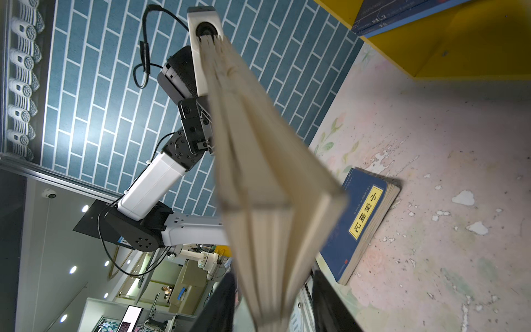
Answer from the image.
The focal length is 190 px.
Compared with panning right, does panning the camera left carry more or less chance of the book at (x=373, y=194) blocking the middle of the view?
less
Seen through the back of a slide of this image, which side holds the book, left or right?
left
